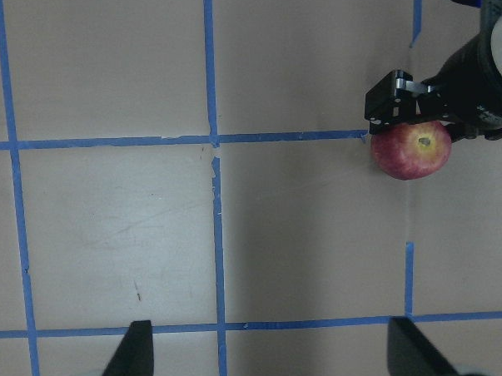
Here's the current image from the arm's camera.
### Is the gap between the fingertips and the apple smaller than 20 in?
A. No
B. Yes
B.

